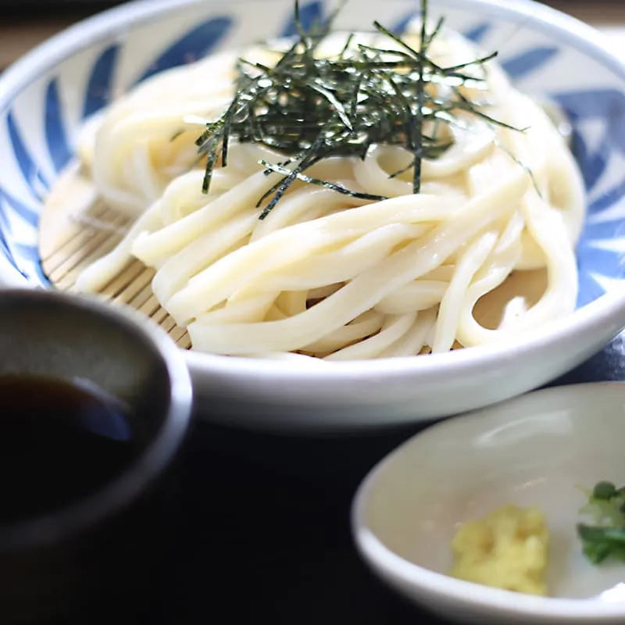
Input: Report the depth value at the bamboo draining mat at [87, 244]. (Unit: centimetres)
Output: 39.6 cm
